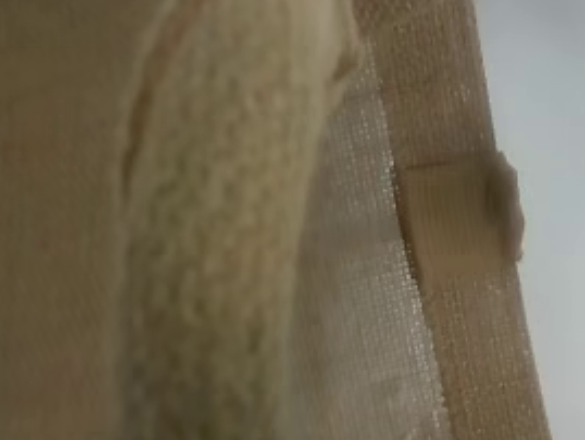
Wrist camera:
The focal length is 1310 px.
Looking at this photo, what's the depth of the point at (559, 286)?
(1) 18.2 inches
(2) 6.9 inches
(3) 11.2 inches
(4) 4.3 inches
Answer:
(1) 18.2 inches
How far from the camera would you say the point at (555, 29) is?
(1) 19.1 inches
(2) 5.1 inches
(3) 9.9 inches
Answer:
(1) 19.1 inches
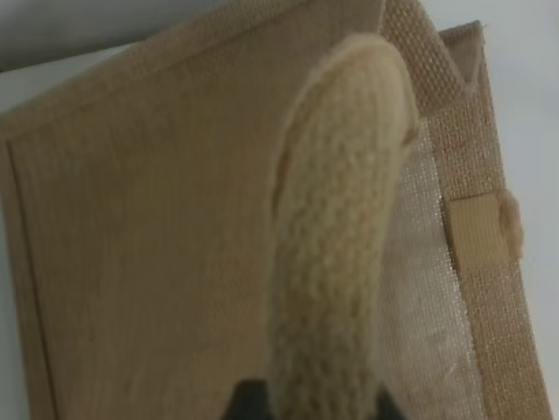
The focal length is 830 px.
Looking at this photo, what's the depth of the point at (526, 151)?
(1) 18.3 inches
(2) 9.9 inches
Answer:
(1) 18.3 inches
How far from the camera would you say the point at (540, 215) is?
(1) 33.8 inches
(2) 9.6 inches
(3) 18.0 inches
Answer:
(3) 18.0 inches
